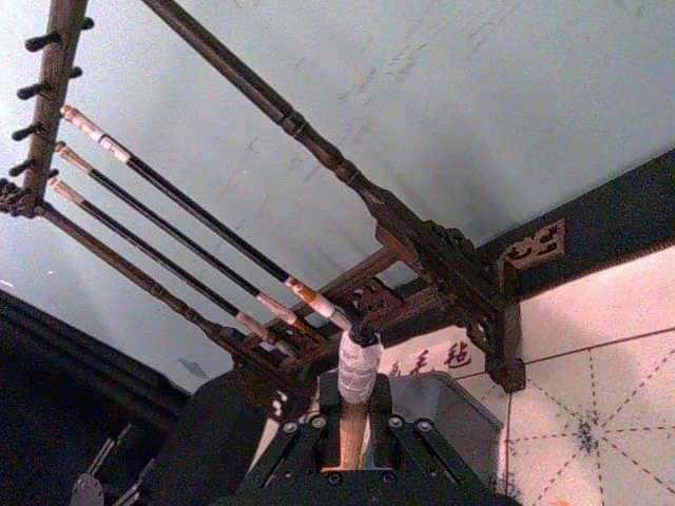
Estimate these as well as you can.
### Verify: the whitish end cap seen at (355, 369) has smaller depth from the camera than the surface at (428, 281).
Yes

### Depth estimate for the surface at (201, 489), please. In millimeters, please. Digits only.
561

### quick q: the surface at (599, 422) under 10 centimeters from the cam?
No

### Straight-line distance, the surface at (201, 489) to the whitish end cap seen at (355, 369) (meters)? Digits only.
0.539

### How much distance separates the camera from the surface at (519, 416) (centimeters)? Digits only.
24.1

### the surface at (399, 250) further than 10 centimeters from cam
Yes

